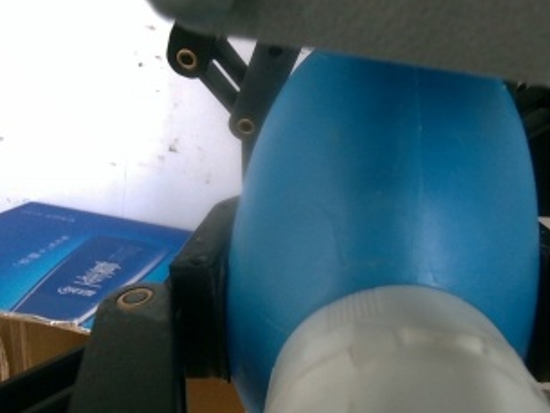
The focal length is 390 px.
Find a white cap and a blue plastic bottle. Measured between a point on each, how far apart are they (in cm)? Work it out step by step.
White cap: at (397, 350), depth ≈ 4.9 cm
Blue plastic bottle: at (388, 201), depth ≈ 6.5 cm
Offset across the image ≈ 1.9 cm
Depth offset = 6.5 − 4.9 = 1.6 cm
Distance = √(offset across the image² + depth offset²) = √(1.9² + 1.6²) = 2.5 cm
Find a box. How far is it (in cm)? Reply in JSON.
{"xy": [35, 264], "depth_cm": 27.1}
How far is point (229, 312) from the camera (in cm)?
7.6
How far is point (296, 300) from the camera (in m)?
0.066
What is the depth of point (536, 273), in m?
0.075
